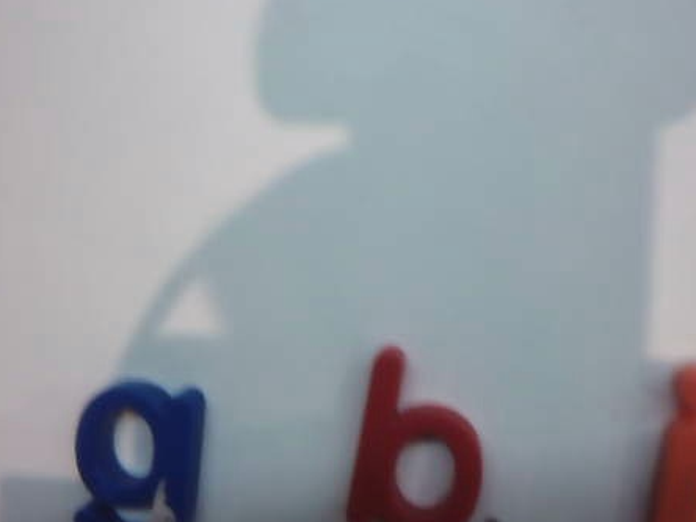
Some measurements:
If you measured straight from the spot at x=577, y=215 to the spot at x=405, y=187 with a ruler, what would you get? -> 30 mm.
How far is the spot at x=425, y=518 from where the picture was taken? -> 126 mm.
How far away does the spot at x=577, y=215 sit from the point where this was shot? -> 121 mm.
Estimate how far from the lens the spot at x=246, y=419 is. -> 135 mm.
what's the real distance the spot at x=303, y=276 to the spot at x=425, y=518 -> 48 mm.
How far does the camera sit from the spot at x=405, y=187? -> 126 mm.
The spot at x=112, y=455 — depth? -> 138 mm.
Give the 3D distance separating the spot at x=112, y=455 and the spot at x=256, y=428. -> 28 mm.
